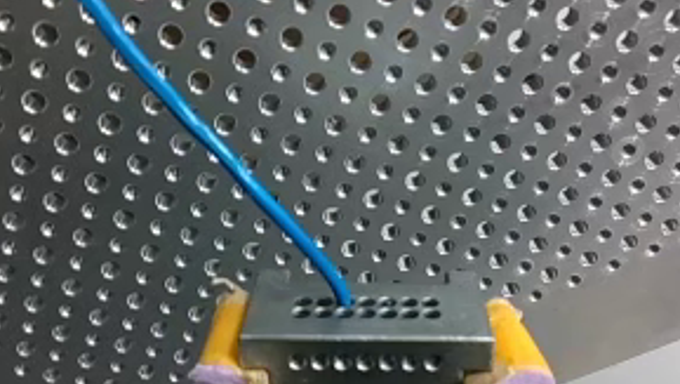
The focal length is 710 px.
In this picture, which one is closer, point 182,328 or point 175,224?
point 175,224

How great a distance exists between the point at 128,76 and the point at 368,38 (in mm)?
93

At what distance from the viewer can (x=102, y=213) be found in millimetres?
305

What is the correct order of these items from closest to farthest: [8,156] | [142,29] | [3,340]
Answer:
[142,29]
[8,156]
[3,340]

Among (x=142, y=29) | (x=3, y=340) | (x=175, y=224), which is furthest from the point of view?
(x=3, y=340)

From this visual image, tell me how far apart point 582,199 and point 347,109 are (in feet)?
0.390

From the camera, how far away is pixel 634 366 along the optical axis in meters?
0.385

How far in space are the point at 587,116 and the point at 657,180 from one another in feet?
0.170

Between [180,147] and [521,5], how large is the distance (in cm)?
14.8

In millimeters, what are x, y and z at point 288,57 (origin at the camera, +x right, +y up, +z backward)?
(-20, 52, -277)

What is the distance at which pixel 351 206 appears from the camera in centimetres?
31.4

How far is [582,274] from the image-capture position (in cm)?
34.5

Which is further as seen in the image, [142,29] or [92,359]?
[92,359]

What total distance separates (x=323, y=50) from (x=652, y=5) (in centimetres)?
13.1

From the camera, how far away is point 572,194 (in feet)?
1.062

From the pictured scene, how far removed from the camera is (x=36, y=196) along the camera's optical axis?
0.299m

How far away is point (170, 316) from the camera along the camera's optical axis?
1.105ft

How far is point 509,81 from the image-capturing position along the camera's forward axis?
0.951ft

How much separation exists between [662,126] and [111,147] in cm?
23.3

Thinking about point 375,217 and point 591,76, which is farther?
point 375,217

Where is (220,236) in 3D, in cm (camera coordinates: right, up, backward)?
(-5.3, -2.0, -31.6)

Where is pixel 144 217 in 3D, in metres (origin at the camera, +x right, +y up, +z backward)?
(-0.084, -0.011, -0.308)

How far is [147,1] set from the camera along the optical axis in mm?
263
